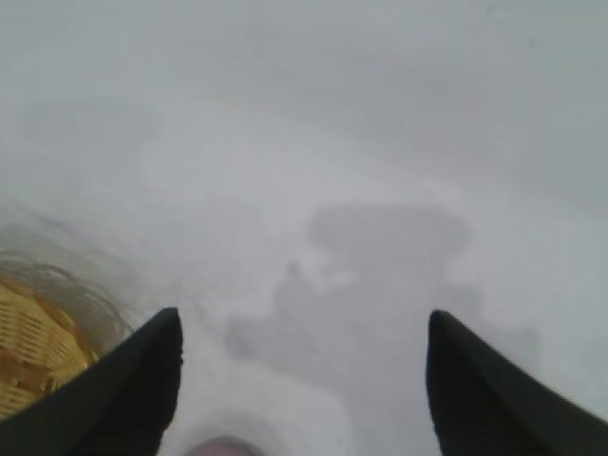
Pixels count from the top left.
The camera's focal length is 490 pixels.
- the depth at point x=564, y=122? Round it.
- It's about 11 in away.
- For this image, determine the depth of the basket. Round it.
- 11 in or so.
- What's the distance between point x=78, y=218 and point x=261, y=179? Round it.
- Looks like 5 in.
